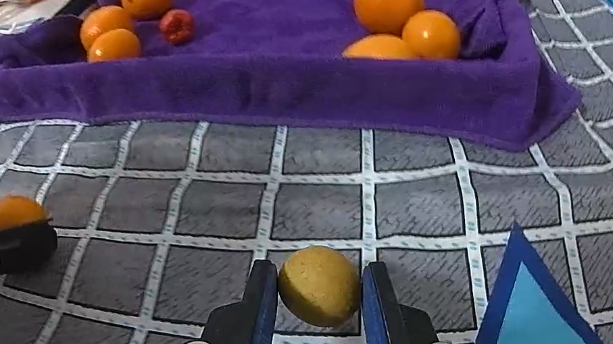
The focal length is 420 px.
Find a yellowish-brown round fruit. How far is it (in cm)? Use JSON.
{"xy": [317, 280], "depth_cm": 11.0}
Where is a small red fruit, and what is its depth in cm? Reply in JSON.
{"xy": [178, 24], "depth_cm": 25.5}
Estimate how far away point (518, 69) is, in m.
0.173
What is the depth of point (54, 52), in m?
0.253
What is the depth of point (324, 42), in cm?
25.1
